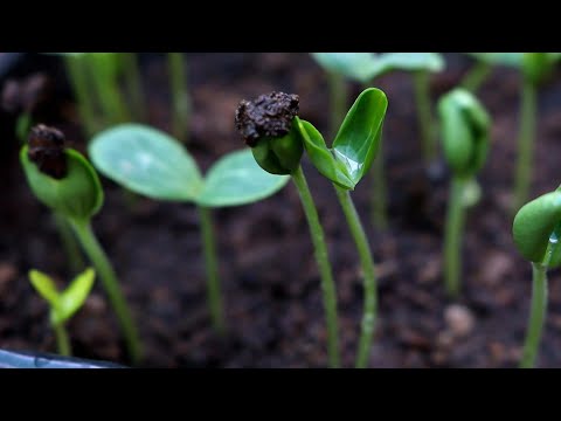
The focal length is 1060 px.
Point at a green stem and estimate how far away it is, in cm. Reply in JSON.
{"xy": [323, 267], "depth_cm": 23.0}
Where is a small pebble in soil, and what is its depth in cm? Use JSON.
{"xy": [459, 319], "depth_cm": 29.8}
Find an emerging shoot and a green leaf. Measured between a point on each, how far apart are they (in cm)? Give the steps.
Emerging shoot: pixel (462, 167), depth ~ 28.1 cm
Green leaf: pixel (146, 163), depth ~ 27.4 cm
Offset in the image plane ~ 8.2 cm
Depth offset = 28.1 - 27.4 = 0.7 cm
Distance = sqrt(offset in the image plane**2 + depth offset**2) = sqrt(8.2**2 + 0.7**2) = 8.2 cm
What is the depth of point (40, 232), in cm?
32.9
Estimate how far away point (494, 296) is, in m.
0.307
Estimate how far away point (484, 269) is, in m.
0.317
